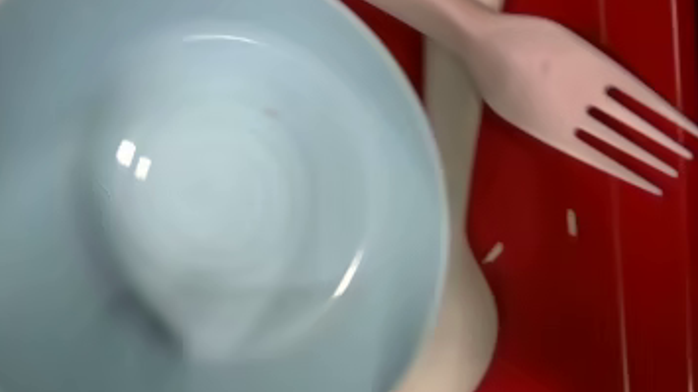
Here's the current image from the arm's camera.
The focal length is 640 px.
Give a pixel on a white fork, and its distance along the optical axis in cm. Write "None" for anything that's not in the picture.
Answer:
(466, 22), 15.7 cm
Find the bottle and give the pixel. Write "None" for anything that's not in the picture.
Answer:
None
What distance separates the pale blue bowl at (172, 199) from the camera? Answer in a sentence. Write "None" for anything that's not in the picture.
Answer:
It's 17.9 cm away.
